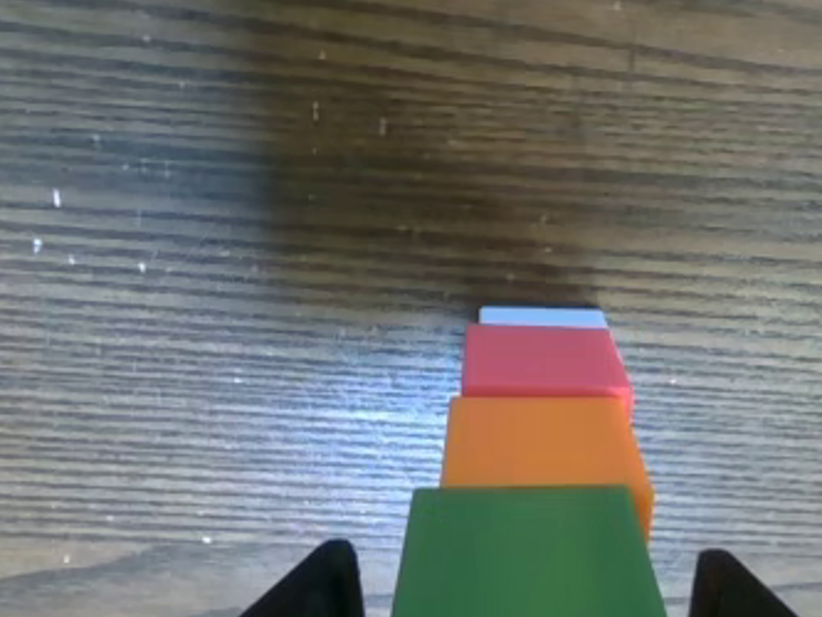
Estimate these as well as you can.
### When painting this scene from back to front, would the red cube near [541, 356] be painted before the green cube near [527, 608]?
yes

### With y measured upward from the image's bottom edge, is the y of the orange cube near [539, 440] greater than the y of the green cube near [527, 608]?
yes

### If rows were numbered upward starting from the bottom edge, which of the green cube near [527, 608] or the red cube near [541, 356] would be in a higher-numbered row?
the red cube

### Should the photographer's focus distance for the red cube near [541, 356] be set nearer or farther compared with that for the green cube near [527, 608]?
farther

